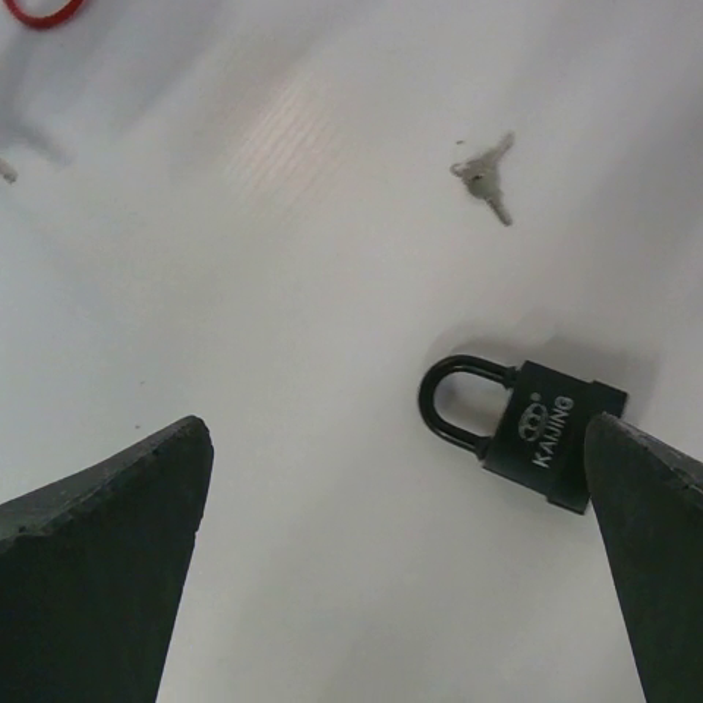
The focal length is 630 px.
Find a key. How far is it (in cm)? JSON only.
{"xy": [476, 172], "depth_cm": 32.4}
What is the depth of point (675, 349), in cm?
29.8
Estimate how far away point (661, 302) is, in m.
0.302
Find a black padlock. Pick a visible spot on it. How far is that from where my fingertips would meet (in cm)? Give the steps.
Where the fingertips would meet: at (394, 428), depth: about 14.9 cm
Black padlock: at (532, 450), depth: about 27.2 cm
Ahead = object depth - fingertip depth = 27.2 - 14.9 = 12.3 cm
Right of the fingertips: about 5.9 cm
Down from the fingertips: about 2.4 cm
Distance = sqrt(ahead^2 + right^2 + down^2) = sqrt(12.3^2 + 5.9^2 + 2.4^2) = 13.9 cm
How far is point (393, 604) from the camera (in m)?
0.292
